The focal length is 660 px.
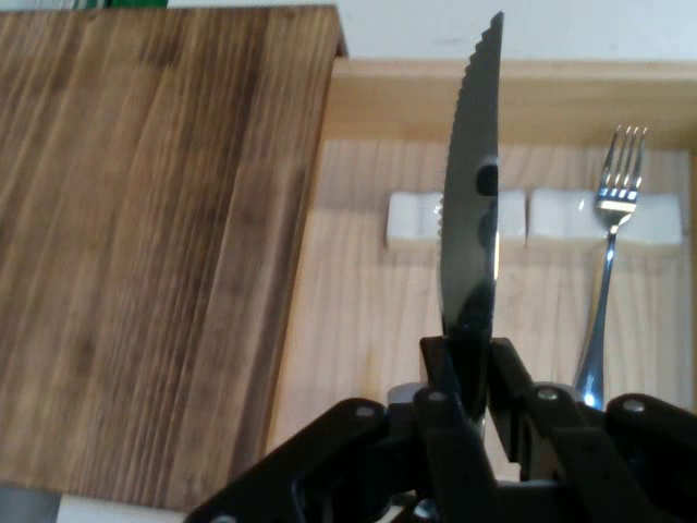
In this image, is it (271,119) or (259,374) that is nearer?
(259,374)

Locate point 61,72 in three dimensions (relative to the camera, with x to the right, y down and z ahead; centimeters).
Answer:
(-21.9, -14.3, 50.6)

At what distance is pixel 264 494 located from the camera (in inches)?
4.16

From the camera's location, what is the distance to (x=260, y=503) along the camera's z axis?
0.338 ft

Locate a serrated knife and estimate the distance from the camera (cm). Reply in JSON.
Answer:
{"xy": [472, 234], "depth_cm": 15.7}

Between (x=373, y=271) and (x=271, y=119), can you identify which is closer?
(x=271, y=119)

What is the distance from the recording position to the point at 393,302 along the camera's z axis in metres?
0.511

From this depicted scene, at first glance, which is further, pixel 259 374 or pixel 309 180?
pixel 309 180

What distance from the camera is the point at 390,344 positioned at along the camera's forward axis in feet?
1.639

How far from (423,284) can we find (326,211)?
0.103 metres

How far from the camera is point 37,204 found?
466 mm

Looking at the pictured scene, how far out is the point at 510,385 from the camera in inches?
5.80

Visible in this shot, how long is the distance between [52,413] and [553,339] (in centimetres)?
34.0

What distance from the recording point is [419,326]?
0.500 meters

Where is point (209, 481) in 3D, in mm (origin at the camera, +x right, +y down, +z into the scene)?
(-79, 125, 377)

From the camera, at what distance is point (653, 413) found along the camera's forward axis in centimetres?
13.3

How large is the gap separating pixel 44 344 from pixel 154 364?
7.8 cm

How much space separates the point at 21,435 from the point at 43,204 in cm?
15.9
